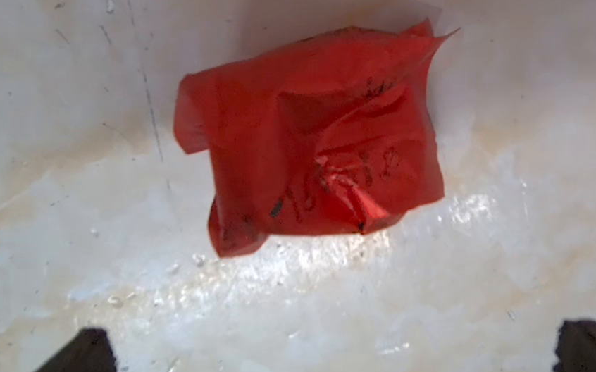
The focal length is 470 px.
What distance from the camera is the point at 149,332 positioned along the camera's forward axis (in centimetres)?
18.1

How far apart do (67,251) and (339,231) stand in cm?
9.6

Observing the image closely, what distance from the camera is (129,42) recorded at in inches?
5.81

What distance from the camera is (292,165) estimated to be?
0.396 feet

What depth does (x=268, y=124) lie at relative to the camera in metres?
0.11

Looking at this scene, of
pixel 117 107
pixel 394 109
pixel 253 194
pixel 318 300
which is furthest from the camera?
pixel 318 300

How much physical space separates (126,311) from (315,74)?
110mm

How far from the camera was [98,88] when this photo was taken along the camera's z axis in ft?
0.50

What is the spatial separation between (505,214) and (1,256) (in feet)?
0.56

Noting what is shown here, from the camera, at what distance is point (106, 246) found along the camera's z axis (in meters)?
0.17

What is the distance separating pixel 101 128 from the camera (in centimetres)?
15.7

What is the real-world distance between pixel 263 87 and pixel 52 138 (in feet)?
0.28

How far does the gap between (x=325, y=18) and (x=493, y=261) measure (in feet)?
0.32

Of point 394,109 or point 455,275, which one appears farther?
point 455,275

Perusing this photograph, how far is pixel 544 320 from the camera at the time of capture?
176 mm

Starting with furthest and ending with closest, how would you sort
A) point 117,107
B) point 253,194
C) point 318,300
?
point 318,300, point 117,107, point 253,194

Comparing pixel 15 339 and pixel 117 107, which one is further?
pixel 15 339

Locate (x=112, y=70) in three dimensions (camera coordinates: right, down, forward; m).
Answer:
(-0.058, -0.035, 0.151)

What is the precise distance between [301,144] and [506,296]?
101 mm

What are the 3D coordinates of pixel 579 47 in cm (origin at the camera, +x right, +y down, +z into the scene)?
(9.2, -4.2, 14.3)

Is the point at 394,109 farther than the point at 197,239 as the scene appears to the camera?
No

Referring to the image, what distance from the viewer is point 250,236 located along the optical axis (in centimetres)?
11.7

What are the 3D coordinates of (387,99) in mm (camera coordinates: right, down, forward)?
(26, -24, 133)
